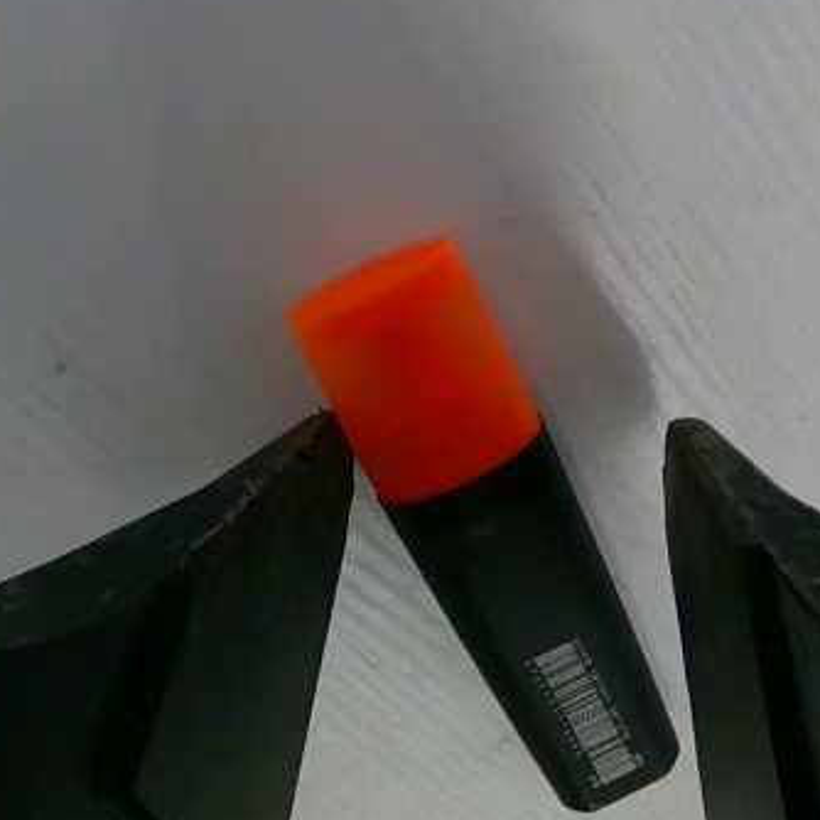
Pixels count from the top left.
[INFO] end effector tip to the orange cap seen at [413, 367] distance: 0.02 metres.
